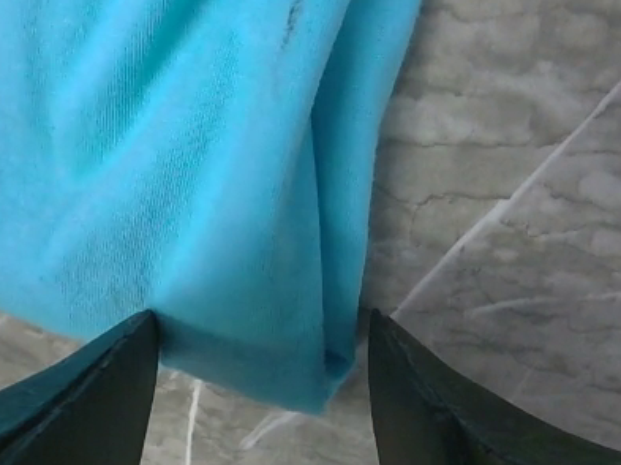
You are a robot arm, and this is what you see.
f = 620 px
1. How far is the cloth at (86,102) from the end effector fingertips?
About 2.6 inches.
